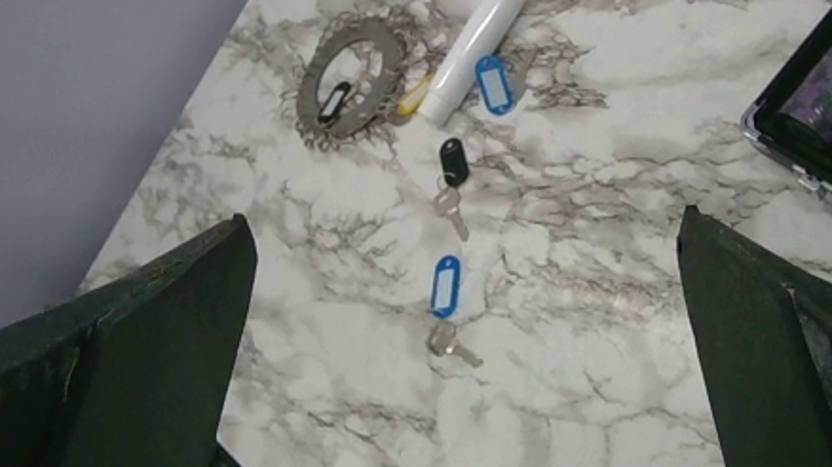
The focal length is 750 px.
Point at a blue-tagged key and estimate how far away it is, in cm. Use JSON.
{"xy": [445, 285], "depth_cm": 56.5}
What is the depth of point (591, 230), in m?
0.522
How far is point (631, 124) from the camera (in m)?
0.542
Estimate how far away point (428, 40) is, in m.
0.703
